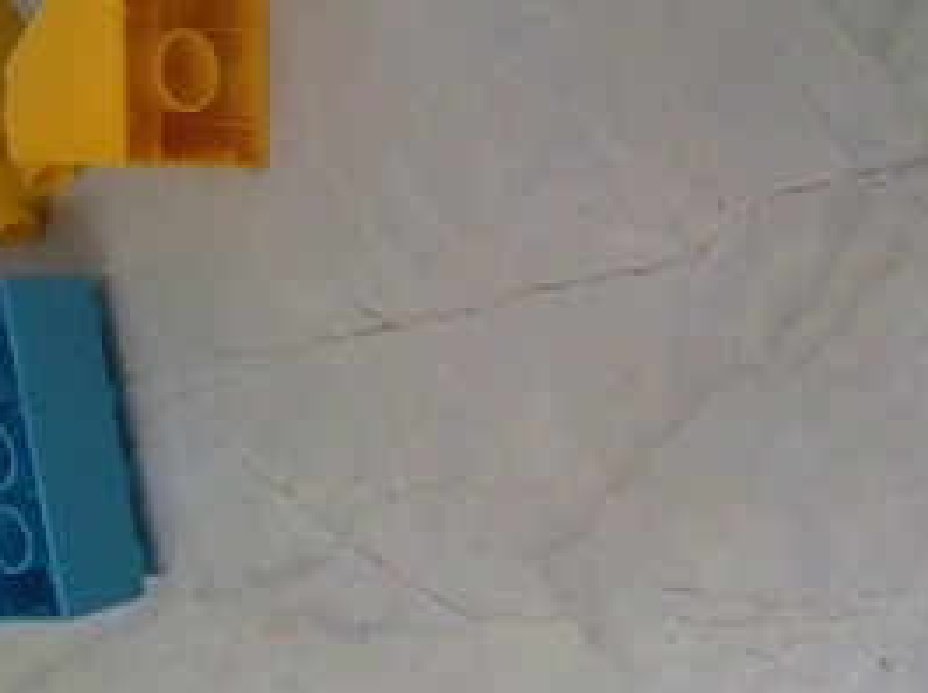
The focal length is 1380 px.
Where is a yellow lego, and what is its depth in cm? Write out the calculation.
Position in the image: (141, 61)
Endpoints: (9, 60), (268, 64)
Span in pixels = √((268 - 9)² + (64 - 60)²) = 259 px
Physical span ≈ 4.1 cm
Distance from the camera = focal length · physical span / span in pixels = 1380 · 4.1 / 259 = 21.8 cm
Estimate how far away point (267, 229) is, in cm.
24.2
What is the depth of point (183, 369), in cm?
25.9
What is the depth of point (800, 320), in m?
0.192
